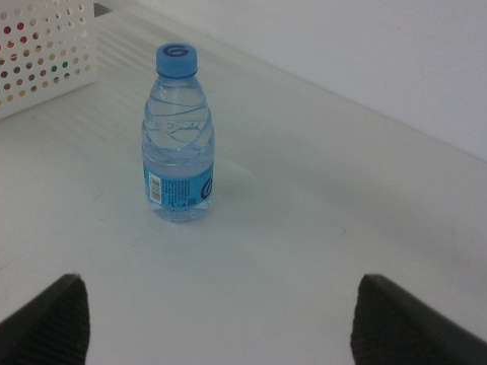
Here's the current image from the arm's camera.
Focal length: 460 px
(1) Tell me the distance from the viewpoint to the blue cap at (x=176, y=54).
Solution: Around 344 mm.
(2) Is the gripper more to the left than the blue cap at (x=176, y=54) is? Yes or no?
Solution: No.
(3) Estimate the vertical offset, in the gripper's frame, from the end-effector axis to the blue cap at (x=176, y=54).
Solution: 41 mm up.
